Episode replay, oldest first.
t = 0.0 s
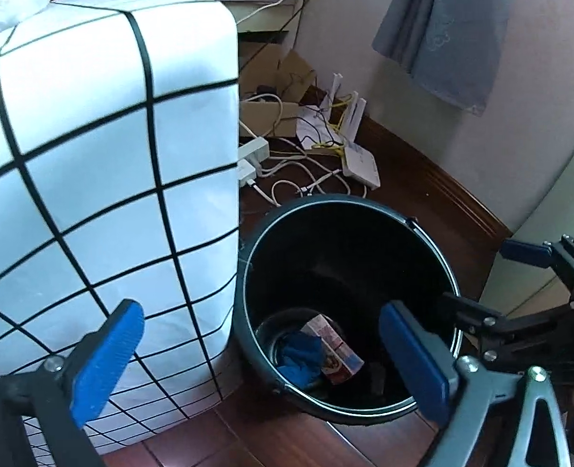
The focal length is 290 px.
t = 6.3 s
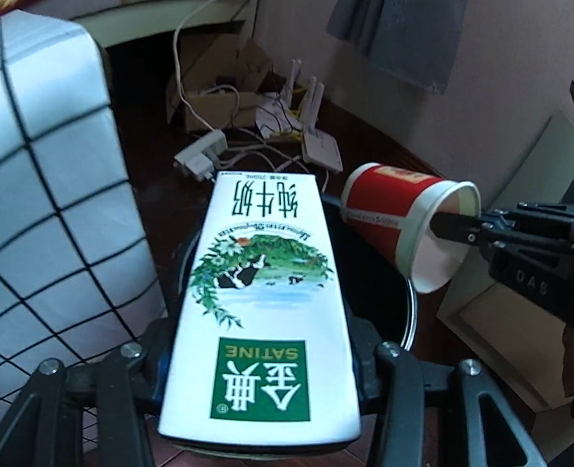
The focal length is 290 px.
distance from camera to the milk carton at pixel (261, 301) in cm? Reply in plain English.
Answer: Looking through the camera, the milk carton at pixel (261, 301) is about 9.1 cm away.
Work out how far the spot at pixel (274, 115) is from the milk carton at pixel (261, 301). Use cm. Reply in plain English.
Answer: The real-world distance between the spot at pixel (274, 115) and the milk carton at pixel (261, 301) is approximately 76.5 cm.
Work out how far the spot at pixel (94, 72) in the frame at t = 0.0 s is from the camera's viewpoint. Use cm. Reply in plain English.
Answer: Relative to the camera, the spot at pixel (94, 72) in the frame at t = 0.0 s sits at a depth of 6.1 cm.
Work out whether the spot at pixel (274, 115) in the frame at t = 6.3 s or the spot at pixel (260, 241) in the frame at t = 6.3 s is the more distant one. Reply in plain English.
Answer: Between the spot at pixel (274, 115) in the frame at t = 6.3 s and the spot at pixel (260, 241) in the frame at t = 6.3 s, the more distant from the lens is the spot at pixel (274, 115) in the frame at t = 6.3 s.
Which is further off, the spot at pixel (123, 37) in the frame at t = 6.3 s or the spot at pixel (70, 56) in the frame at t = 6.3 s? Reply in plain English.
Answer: Depth comparison of the spot at pixel (123, 37) in the frame at t = 6.3 s and the spot at pixel (70, 56) in the frame at t = 6.3 s: the farther is the spot at pixel (123, 37) in the frame at t = 6.3 s.
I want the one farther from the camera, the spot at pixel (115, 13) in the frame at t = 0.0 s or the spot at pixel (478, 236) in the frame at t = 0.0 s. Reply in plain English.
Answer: Checking the spot at pixel (115, 13) in the frame at t = 0.0 s against the spot at pixel (478, 236) in the frame at t = 0.0 s, the farther from the camera turns out to be the spot at pixel (478, 236) in the frame at t = 0.0 s.
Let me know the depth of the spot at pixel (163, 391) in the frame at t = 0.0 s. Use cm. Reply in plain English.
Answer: The distance between the lens and the spot at pixel (163, 391) in the frame at t = 0.0 s is 20.5 cm.
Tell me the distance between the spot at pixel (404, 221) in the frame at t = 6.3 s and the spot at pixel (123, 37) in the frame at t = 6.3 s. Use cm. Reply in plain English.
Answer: The distance from the spot at pixel (404, 221) in the frame at t = 6.3 s to the spot at pixel (123, 37) in the frame at t = 6.3 s is 74.6 cm.
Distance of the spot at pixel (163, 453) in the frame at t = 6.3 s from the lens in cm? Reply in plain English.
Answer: Seen from the camera, the spot at pixel (163, 453) in the frame at t = 6.3 s lies at a depth of 30.9 cm.
